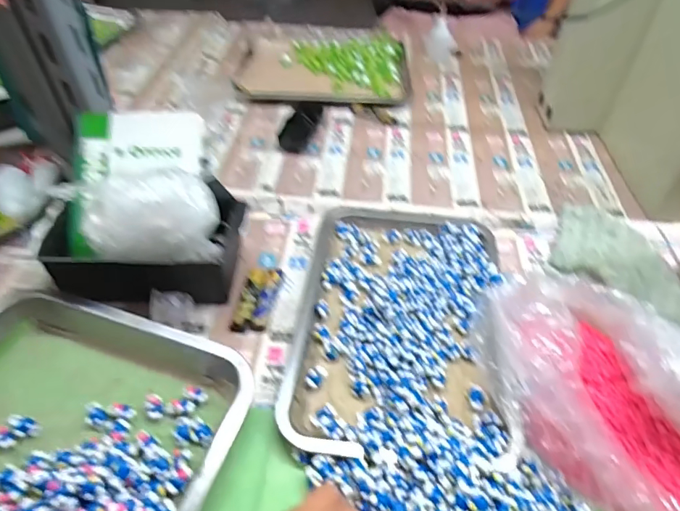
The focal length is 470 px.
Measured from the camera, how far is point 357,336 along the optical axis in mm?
476

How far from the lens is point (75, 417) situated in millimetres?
416

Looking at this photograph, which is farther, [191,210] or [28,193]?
[28,193]

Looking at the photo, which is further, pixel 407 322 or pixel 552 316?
pixel 407 322

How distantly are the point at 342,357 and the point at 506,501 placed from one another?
189 millimetres

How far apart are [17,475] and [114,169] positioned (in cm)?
30.9

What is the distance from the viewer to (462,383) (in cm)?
44.9

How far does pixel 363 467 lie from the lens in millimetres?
378

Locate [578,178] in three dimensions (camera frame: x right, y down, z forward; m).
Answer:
(0.348, -0.111, 0.681)

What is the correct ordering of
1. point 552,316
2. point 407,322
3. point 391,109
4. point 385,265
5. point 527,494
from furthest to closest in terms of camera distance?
1. point 391,109
2. point 385,265
3. point 407,322
4. point 552,316
5. point 527,494

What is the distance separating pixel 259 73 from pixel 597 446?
80.5 centimetres

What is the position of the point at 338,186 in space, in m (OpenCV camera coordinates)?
(-0.003, -0.098, 0.670)

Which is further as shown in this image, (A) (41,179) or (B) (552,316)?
(A) (41,179)

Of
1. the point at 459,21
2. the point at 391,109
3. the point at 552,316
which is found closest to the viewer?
the point at 552,316

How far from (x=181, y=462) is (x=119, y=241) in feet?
0.668

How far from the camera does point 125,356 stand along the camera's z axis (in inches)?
18.22

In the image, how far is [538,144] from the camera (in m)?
0.750

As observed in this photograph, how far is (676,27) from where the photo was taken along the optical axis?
615mm

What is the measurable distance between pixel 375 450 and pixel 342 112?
1.925 ft

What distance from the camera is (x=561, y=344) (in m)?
0.376

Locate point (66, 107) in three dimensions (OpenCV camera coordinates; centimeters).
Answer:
(-31.2, -16.9, 53.4)

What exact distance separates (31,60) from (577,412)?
2.036 feet

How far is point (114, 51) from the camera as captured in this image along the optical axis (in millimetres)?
919
